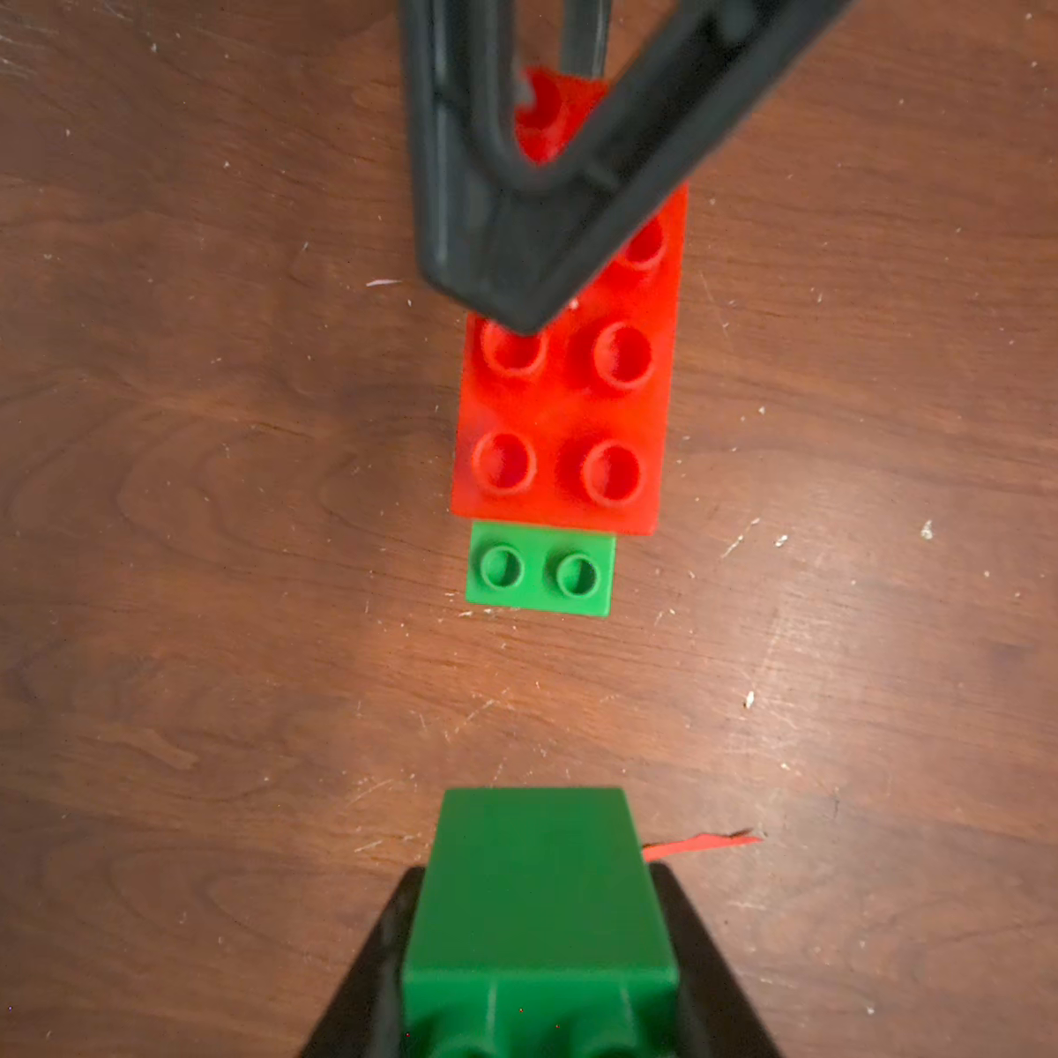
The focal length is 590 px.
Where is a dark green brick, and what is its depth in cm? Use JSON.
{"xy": [538, 902], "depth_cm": 7.3}
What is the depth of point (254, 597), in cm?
22.6
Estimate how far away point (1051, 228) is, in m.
0.23
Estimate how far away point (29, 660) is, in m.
0.23
